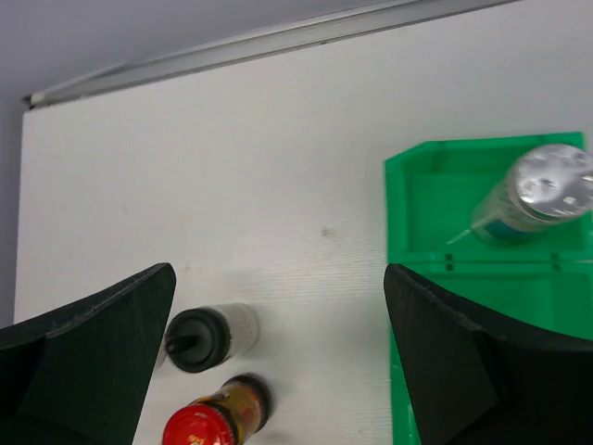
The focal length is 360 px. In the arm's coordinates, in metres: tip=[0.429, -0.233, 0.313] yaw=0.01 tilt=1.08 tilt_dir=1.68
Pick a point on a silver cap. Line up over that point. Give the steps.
Silver cap: pixel (552, 176)
Going straight down, the gripper lands at: (333, 287)
Offset right in the image ≈ 0.172 m
Offset up in the image ≈ 0.074 m
Image right, in the arm's axes = (cos(yaw), sin(yaw)) = (cos(0.01), sin(0.01)) = (1.000, 0.010)
Image up, in the arm's axes = (-sin(yaw), cos(yaw)) = (-0.010, 1.000)
Move = offset right * image right + offset up * image up = 0.172 * (1.000, 0.010) + 0.074 * (-0.010, 1.000) = (0.171, 0.076) m
Target = tip + move = (0.429, -0.233) + (0.171, 0.076) = (0.600, -0.157) m
Length of the move = sqrt(0.171^2 + 0.076^2) = 0.187 m
Lined up to begin with (within 0.02 m)? 0.187 >= 0.02, so no
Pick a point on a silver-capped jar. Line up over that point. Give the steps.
Silver-capped jar: pixel (544, 192)
Going straight down, the gripper lands at: (333, 287)
Offset right in the image ≈ 0.166 m
Offset up in the image ≈ 0.063 m
Image right, in the arm's axes = (cos(yaw), sin(yaw)) = (cos(0.01), sin(0.01)) = (1.000, 0.010)
Image up, in the arm's axes = (-sin(yaw), cos(yaw)) = (-0.010, 1.000)
Move = offset right * image right + offset up * image up = 0.166 * (1.000, 0.010) + 0.063 * (-0.010, 1.000) = (0.165, 0.065) m
Target = tip + move = (0.429, -0.233) + (0.165, 0.065) = (0.594, -0.168) m
Length of the move = sqrt(0.165^2 + 0.065^2) = 0.177 m
Lined up to begin with (within 0.02 m)? 0.177 >= 0.02, so no
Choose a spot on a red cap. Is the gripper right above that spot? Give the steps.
Red cap: pixel (198, 424)
Going straight down, the gripper lands at: (333, 287)
Offset right in the image ≈ -0.107 m
Offset up in the image ≈ -0.118 m
Image right, in the arm's axes = (cos(yaw), sin(yaw)) = (cos(0.01), sin(0.01)) = (1.000, 0.010)
Image up, in the arm's axes = (-sin(yaw), cos(yaw)) = (-0.010, 1.000)
Move = offset right * image right + offset up * image up = -0.107 * (1.000, 0.010) + (-0.118) * (-0.010, 1.000) = (-0.106, -0.119) m
Target = tip + move = (0.429, -0.233) + (-0.106, -0.119) = (0.323, -0.352) m
Length of the move = sqrt((-0.106)^2 + (-0.119)^2) = 0.159 m
Lined up (within 0.02 m)? 0.159 >= 0.02, so no
